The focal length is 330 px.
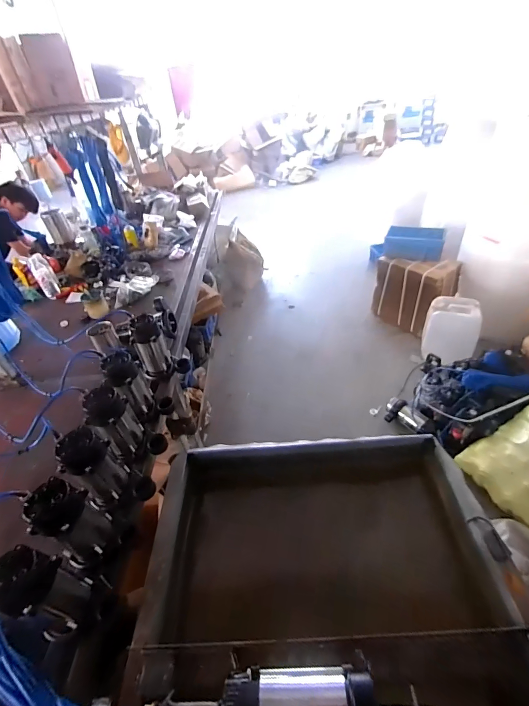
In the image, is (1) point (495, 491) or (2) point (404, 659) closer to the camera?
(2) point (404, 659)

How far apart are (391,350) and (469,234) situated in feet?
2.855

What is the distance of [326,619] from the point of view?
3.283 ft

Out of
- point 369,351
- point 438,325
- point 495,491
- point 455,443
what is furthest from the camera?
point 369,351

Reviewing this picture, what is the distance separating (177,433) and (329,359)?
1542 mm

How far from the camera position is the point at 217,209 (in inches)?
97.58

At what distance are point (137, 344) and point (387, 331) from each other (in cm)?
186.7

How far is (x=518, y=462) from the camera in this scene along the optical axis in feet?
4.298

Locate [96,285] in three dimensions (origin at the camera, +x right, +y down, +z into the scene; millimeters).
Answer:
(-878, -356, 1749)

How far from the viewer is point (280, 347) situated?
8.754ft

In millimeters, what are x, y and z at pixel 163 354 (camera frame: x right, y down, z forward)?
(-349, 6, 1153)

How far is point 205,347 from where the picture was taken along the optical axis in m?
2.334

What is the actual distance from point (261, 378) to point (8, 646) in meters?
1.988

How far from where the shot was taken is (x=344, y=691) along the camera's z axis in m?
0.495

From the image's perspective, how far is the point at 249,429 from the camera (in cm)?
237.4

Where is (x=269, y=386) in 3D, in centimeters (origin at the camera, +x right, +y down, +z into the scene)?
(4.1, 25.2, 252.8)

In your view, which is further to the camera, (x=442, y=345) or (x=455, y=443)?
(x=442, y=345)

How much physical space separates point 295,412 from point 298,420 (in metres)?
0.065

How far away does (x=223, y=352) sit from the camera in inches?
98.65

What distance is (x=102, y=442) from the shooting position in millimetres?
766

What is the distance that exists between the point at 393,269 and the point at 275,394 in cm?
121.4

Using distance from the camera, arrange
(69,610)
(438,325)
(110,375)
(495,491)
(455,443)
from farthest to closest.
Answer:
1. (438,325)
2. (455,443)
3. (495,491)
4. (110,375)
5. (69,610)

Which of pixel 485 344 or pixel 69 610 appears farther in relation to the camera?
pixel 485 344
